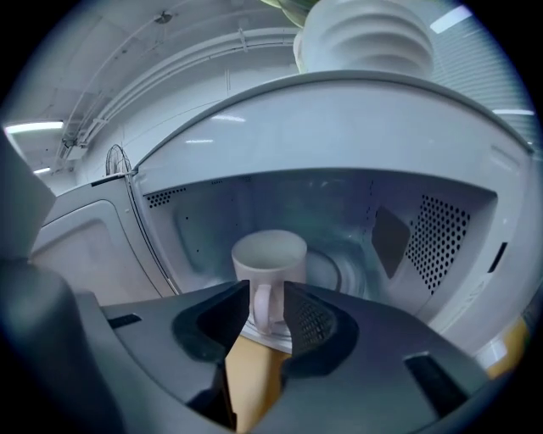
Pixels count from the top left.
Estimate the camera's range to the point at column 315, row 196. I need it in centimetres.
Somewhere near 29.0 centimetres.
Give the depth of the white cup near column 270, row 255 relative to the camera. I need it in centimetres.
Estimated at 14.4 centimetres.
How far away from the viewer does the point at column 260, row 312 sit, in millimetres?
It's roughly 96 millimetres from the lens.
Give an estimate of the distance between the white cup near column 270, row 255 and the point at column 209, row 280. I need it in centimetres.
roughly 14.9 centimetres
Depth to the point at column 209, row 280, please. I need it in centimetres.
The depth is 21.0 centimetres.
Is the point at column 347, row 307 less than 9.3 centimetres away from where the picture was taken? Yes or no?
Yes
